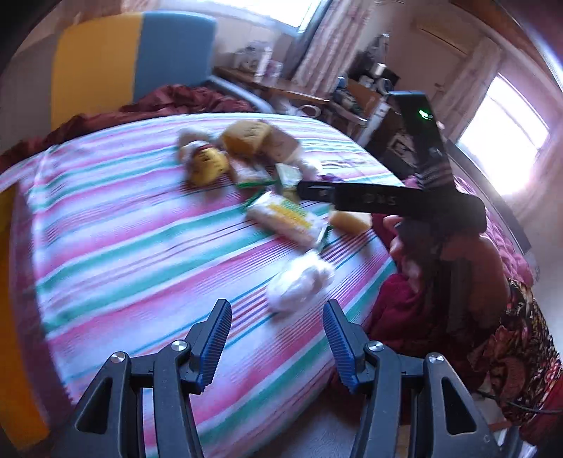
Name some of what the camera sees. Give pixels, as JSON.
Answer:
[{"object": "windows", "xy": [503, 137]}]

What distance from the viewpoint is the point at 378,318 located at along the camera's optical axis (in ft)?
0.733

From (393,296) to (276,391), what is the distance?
17.3 cm

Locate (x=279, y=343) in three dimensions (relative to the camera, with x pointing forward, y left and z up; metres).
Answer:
(0.172, -0.003, -0.084)

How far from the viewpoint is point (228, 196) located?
27.5 cm

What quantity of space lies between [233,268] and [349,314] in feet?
0.430

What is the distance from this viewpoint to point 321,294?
0.220 m

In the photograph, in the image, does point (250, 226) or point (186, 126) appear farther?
point (186, 126)

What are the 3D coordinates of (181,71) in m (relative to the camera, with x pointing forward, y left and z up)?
(0.637, 0.410, 0.752)

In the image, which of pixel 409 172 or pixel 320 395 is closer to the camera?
pixel 320 395

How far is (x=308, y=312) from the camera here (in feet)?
0.662

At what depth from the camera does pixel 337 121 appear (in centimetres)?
173.7

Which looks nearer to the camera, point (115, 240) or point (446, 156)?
point (446, 156)

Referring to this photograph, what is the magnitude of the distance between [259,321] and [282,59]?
1.756 m

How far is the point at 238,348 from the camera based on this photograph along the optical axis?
0.157 metres

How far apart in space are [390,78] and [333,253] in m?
2.666

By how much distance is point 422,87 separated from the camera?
161.9cm

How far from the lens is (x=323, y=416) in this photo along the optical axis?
0.144 metres
